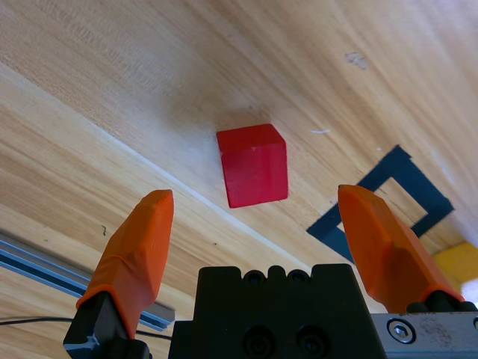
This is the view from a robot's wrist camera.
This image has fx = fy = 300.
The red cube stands 0.042 metres high.
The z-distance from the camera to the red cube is 0.176 metres.
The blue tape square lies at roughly 0.241 metres from the camera.
